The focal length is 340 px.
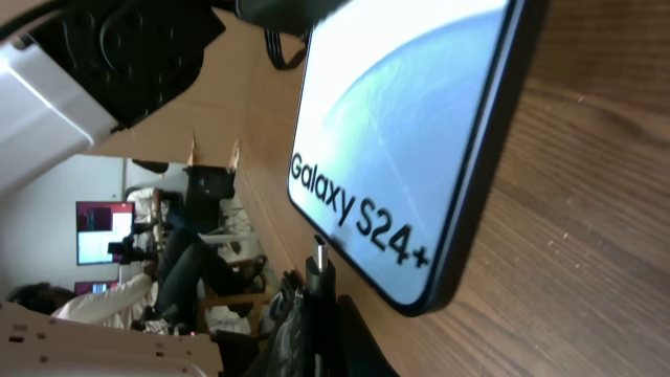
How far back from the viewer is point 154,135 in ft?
2.353

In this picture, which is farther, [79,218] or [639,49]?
[79,218]

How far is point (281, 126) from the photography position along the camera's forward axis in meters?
0.623

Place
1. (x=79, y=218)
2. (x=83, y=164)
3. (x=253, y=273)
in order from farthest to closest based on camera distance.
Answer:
1. (x=83, y=164)
2. (x=79, y=218)
3. (x=253, y=273)

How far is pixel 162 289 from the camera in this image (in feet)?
5.534

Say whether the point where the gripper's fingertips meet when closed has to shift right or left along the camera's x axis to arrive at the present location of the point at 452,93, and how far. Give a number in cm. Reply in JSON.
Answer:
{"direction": "right", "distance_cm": 2.1}

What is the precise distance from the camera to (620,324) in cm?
19.2

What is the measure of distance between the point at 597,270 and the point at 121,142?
30.71 inches

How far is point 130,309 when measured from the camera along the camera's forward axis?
1730 millimetres

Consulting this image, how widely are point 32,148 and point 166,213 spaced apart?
327.3 cm

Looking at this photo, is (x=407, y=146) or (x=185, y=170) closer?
(x=407, y=146)

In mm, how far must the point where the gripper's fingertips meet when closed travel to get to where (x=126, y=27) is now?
154

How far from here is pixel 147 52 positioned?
0.531ft

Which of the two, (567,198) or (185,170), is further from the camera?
(185,170)

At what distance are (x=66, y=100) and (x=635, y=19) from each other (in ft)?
1.005

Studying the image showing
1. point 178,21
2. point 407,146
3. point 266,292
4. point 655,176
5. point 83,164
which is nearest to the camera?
point 407,146

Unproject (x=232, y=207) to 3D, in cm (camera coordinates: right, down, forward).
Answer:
(-93.7, 19.9, 320.6)

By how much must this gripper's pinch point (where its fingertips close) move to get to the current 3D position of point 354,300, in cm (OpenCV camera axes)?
(2.7, 10.0, 31.1)

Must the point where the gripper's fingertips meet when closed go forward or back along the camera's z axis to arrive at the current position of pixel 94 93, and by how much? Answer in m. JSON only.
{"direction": "forward", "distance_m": 0.070}

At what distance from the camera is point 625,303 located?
0.625 ft

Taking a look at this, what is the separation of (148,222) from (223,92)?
6.506 feet

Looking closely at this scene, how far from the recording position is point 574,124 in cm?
21.6

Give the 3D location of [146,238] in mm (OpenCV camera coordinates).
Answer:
(-1222, 338, 2218)

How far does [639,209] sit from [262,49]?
2.290 ft

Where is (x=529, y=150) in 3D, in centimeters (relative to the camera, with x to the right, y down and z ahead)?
(14.0, -2.6, 24.0)

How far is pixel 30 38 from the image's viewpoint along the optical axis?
0.481ft

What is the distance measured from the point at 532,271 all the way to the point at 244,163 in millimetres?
673
